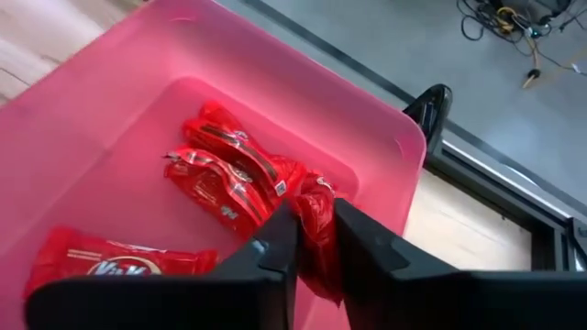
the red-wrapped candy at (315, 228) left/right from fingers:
Left by 0.3 cm
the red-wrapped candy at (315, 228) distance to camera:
8.7 cm
